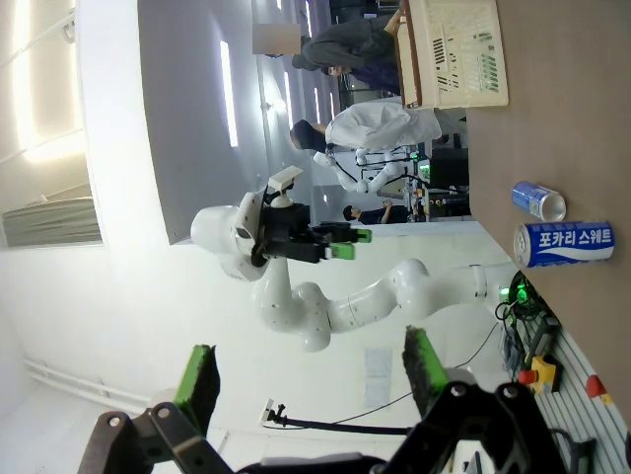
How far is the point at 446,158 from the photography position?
119.68 inches

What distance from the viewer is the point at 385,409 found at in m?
2.396

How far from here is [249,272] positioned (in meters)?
0.635

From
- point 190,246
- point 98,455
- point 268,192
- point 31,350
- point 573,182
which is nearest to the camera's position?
point 98,455

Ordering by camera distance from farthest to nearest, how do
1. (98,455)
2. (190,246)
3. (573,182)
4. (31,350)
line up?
(31,350) > (190,246) > (573,182) > (98,455)

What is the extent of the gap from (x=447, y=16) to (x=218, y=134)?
2.721 meters

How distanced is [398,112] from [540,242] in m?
1.690

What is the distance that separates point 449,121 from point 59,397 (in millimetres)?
4683

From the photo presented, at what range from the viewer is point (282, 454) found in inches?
101.63

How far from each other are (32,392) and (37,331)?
1.009 m

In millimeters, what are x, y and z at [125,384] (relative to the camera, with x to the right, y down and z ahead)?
(-1828, 1353, 2884)

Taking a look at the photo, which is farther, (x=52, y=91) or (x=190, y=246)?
(x=52, y=91)

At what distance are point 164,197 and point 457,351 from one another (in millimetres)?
2116

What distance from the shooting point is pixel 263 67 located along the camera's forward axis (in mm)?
4084

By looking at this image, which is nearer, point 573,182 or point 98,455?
point 98,455

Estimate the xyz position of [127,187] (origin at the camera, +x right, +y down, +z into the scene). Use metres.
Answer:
(-1.277, -0.383, 2.155)

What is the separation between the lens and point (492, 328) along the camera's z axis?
185.4cm

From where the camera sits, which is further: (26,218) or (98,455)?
(26,218)

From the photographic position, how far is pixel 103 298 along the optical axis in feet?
8.347

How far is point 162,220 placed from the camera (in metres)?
2.187

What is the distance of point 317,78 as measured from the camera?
505.7 centimetres

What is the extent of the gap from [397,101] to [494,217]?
1317mm

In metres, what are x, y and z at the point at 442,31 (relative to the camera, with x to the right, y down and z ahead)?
(0.258, -0.434, 0.602)
